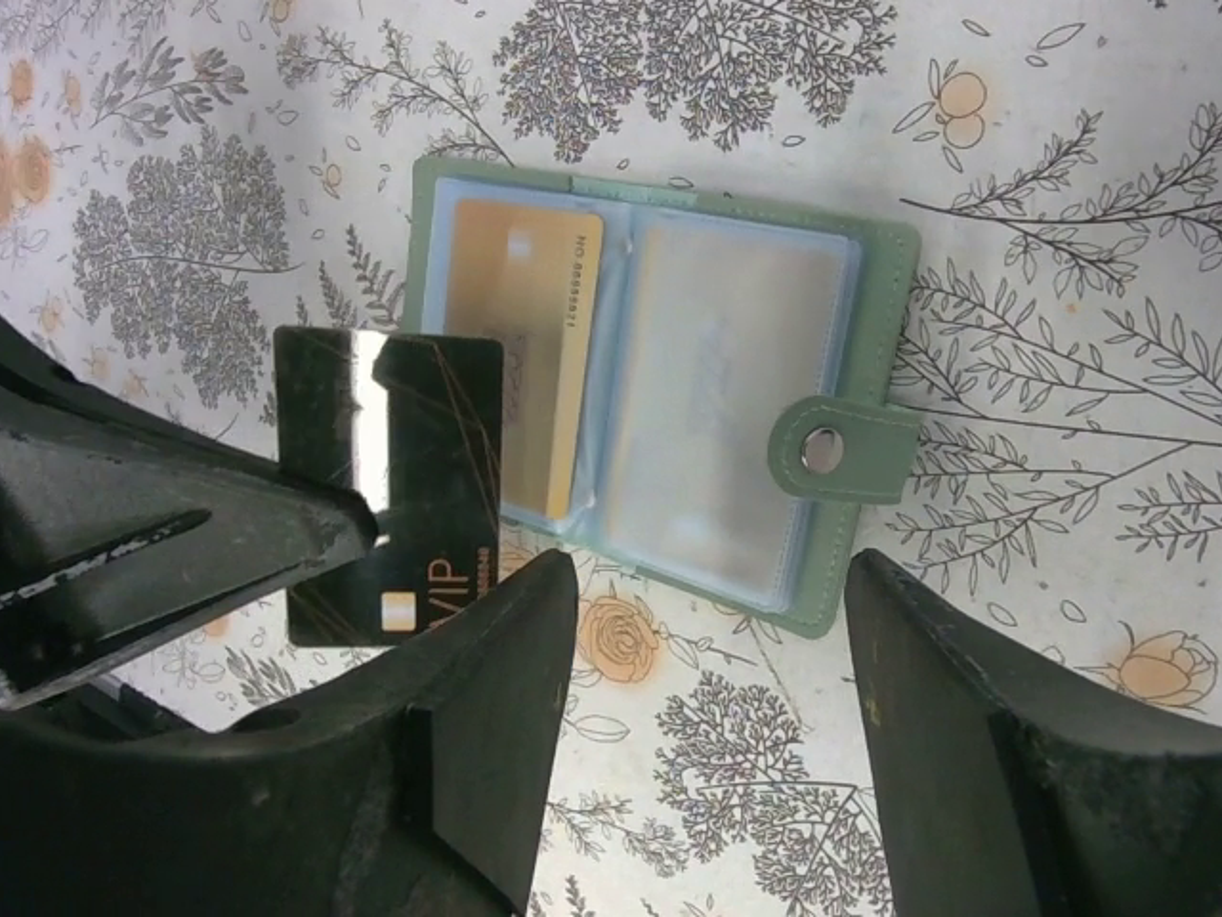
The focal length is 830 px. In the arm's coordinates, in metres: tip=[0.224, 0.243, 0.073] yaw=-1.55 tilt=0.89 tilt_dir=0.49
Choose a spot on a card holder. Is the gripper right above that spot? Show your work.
Card holder: at (692, 314)
Going straight down, the gripper lands at: (835, 518)
Gap right in the image ~ -0.036 m
Gap up in the image ~ 0.051 m
Image right, in the arm's axes = (cos(yaw), sin(yaw)) = (cos(-1.55), sin(-1.55)) = (0.021, -1.000)
Image up, in the arm's axes = (-sin(yaw), cos(yaw)) = (1.000, 0.021)
Move = gap right * image right + gap up * image up = -0.036 * (0.021, -1.000) + 0.051 * (1.000, 0.021) = (0.050, 0.037) m
Goal = tip + move = (0.224, 0.243) + (0.050, 0.037) = (0.274, 0.280) m
Distance to move = sqrt(0.050**2 + 0.037**2) = 0.062 m
Lined up (within 0.02 m)? 0.062 >= 0.02, so no
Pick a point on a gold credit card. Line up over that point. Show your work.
Gold credit card: at (524, 266)
Going straight down, the gripper lands at: (835, 518)
Gap right in the image ~ -0.091 m
Gap up in the image ~ 0.066 m
Image right, in the arm's axes = (cos(yaw), sin(yaw)) = (cos(-1.55), sin(-1.55)) = (0.021, -1.000)
Image up, in the arm's axes = (-sin(yaw), cos(yaw)) = (1.000, 0.021)
Move = gap right * image right + gap up * image up = -0.091 * (0.021, -1.000) + 0.066 * (1.000, 0.021) = (0.064, 0.092) m
Goal = tip + move = (0.224, 0.243) + (0.064, 0.092) = (0.288, 0.335) m
Distance to move = sqrt(0.064**2 + 0.092**2) = 0.112 m
Lined up before the move (within 0.02 m)? 0.112 >= 0.02, so no
